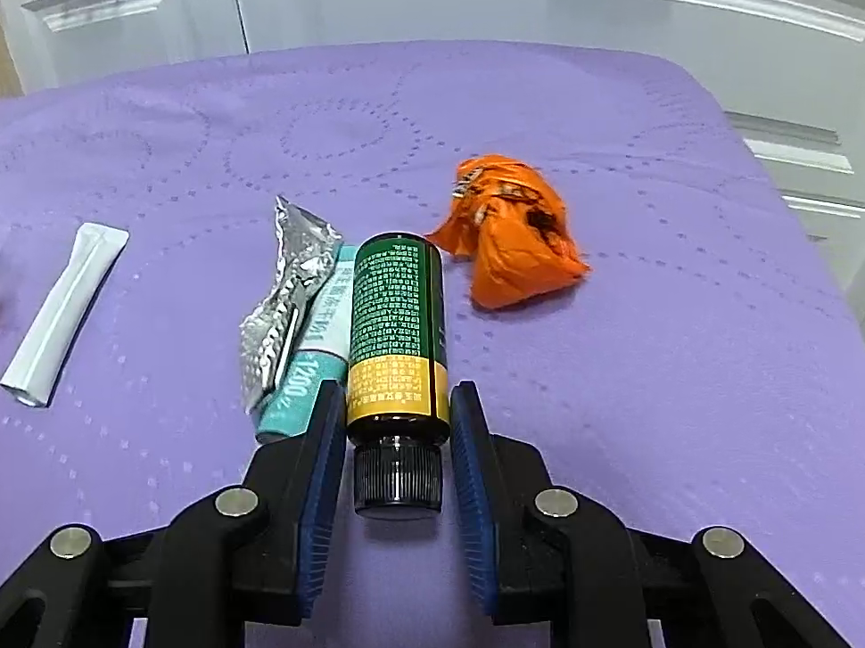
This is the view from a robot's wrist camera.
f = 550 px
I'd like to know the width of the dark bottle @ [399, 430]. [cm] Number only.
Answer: 2.2
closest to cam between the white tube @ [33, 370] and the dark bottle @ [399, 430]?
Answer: dark bottle
